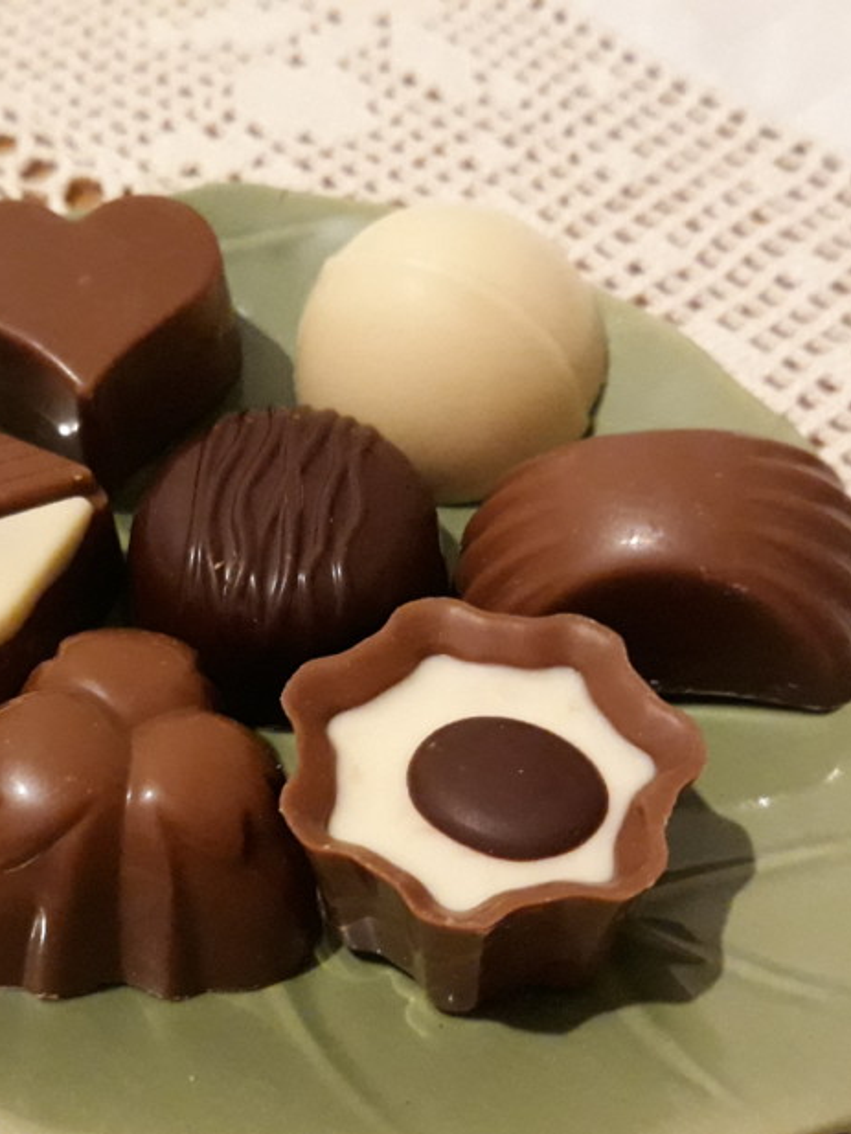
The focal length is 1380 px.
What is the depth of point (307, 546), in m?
0.12
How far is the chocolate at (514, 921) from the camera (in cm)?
10.5
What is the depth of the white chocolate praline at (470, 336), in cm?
13.9
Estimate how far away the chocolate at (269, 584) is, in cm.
12.5
